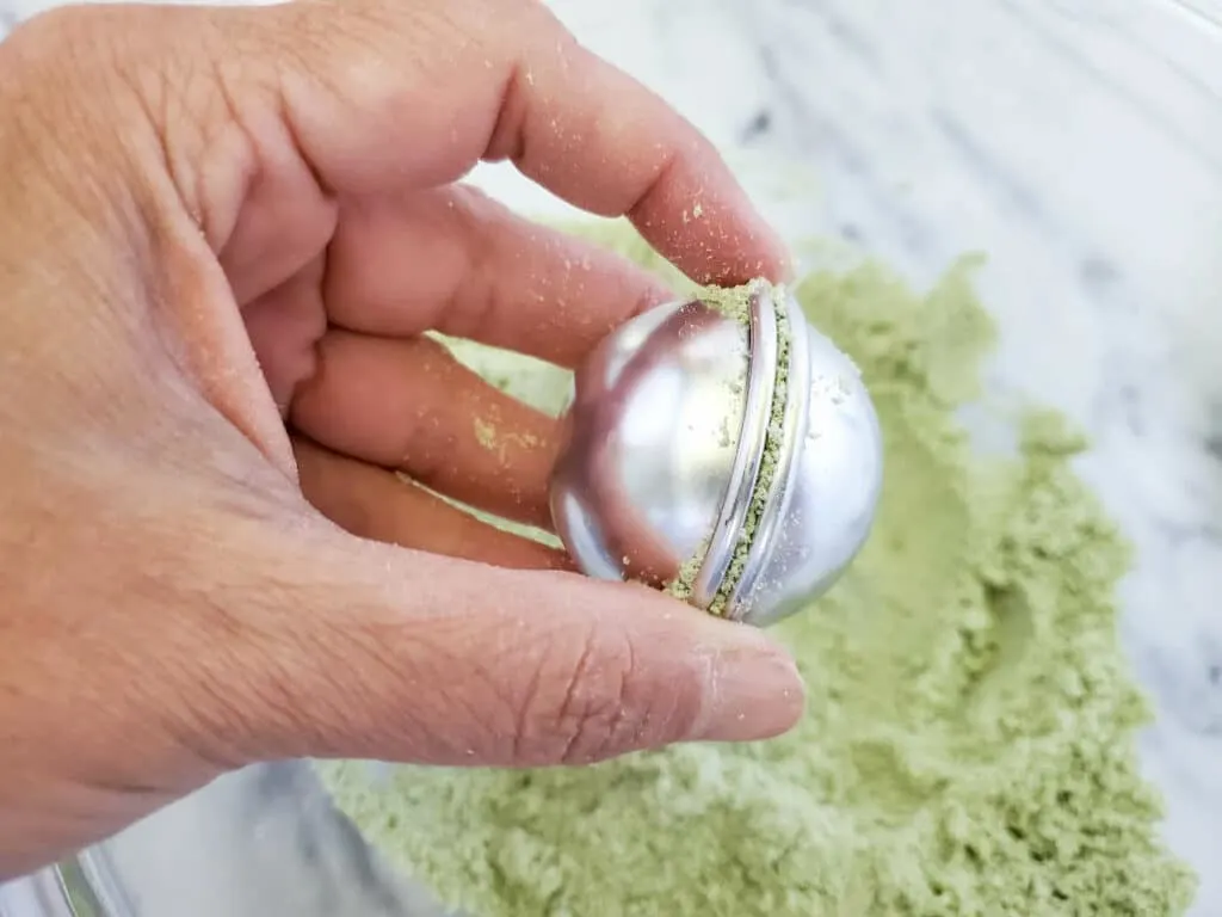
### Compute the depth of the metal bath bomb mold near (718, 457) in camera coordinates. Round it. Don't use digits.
Twenty-four centimetres

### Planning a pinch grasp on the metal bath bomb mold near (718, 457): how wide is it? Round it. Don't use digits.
Four centimetres

